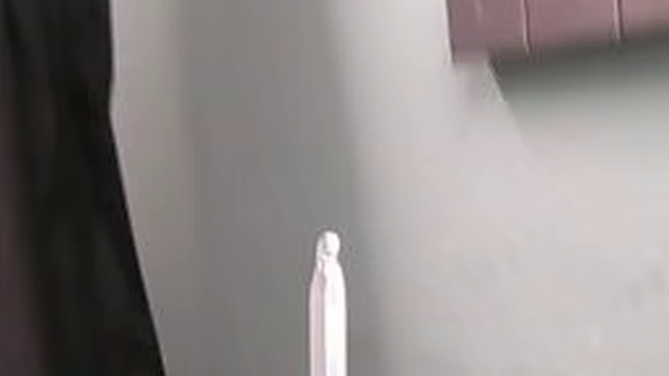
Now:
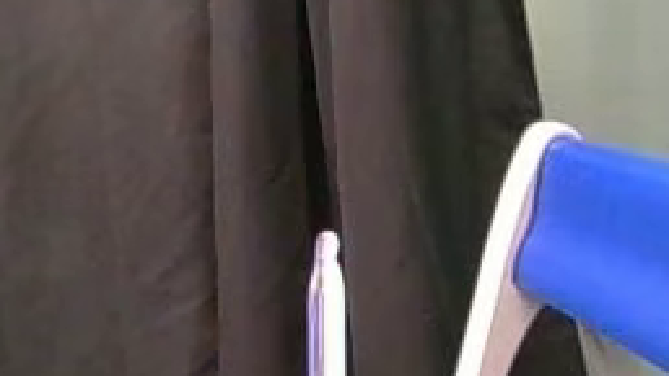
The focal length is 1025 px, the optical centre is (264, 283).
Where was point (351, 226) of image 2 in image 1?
out of view
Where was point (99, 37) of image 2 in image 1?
out of view
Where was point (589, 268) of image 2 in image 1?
out of view
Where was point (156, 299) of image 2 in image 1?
out of view
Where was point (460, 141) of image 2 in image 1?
[91, 375]
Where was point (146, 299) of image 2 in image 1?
out of view
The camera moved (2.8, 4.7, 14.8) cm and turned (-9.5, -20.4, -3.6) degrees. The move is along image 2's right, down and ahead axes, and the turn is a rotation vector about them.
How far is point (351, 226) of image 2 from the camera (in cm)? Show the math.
In image 1: out of view, so can't triangulate
Depth by eye ≈ 90.6 cm
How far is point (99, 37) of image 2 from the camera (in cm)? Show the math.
In image 1: out of view, so can't triangulate
Depth by eye ≈ 112.9 cm
